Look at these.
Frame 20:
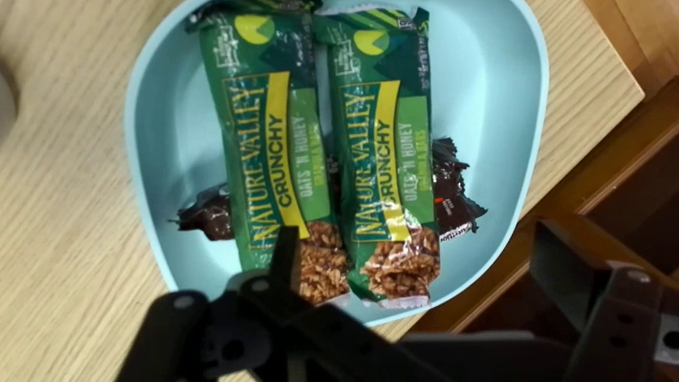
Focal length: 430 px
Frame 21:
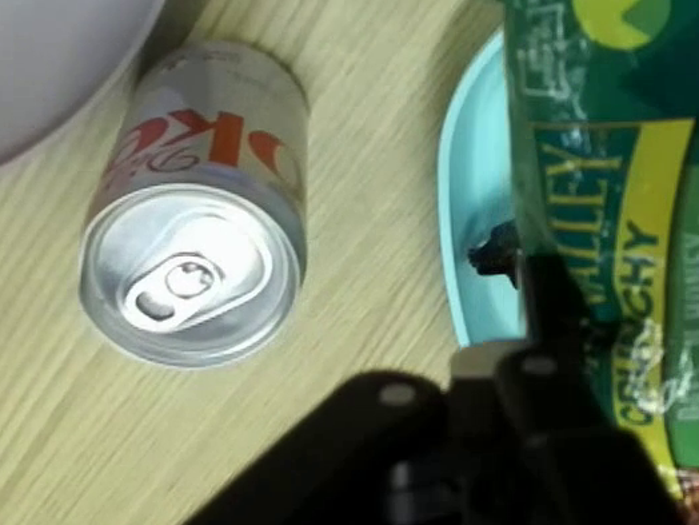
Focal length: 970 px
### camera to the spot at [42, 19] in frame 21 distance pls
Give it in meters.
It's roughly 0.314 m from the lens.

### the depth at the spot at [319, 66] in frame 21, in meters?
Estimated at 0.330 m.

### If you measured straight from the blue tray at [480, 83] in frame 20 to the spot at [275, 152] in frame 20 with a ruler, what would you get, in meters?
0.119 m or so.

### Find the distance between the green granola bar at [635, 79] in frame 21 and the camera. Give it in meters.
Roughly 0.131 m.

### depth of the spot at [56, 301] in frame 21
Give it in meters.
Roughly 0.375 m from the viewpoint.

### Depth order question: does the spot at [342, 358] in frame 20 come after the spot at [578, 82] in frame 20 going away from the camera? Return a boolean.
false

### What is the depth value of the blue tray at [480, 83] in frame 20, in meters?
That's 0.223 m.

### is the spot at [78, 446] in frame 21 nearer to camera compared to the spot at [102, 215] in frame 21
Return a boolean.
false

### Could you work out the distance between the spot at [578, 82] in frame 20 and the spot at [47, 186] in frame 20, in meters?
approx 0.274 m

